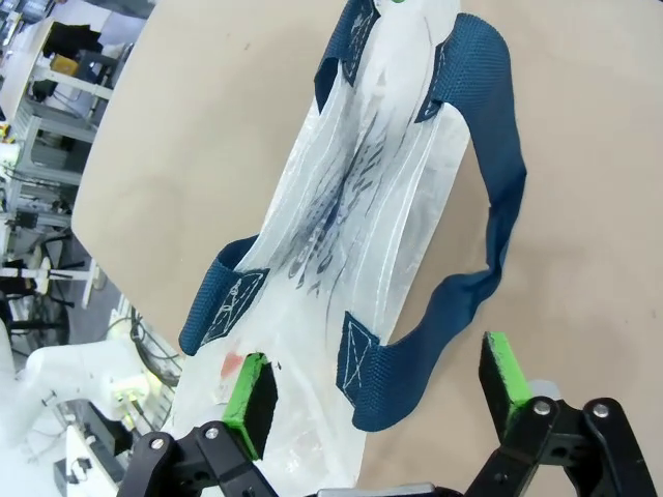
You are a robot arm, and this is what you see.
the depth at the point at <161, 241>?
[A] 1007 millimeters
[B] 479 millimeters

B

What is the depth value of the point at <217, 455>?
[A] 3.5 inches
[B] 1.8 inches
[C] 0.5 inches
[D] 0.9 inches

A

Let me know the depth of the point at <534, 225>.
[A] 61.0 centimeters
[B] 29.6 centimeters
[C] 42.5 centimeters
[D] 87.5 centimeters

B

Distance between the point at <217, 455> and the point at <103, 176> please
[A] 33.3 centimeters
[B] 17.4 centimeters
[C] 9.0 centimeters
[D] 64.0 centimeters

D

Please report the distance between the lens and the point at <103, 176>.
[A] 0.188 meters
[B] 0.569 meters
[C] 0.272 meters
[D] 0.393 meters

B

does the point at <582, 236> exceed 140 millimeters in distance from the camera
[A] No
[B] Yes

B

